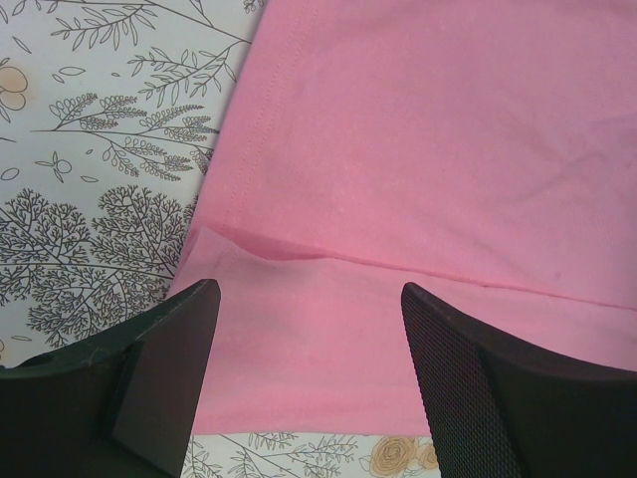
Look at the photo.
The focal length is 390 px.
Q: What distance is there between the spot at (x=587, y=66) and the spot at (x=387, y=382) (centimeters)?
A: 24.9cm
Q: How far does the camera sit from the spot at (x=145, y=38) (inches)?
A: 6.5in
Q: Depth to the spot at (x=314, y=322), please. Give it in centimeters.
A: 22.9cm
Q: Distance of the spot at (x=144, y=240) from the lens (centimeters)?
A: 18.5cm
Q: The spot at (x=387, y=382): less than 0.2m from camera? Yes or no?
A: No
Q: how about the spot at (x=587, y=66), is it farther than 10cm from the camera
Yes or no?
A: Yes
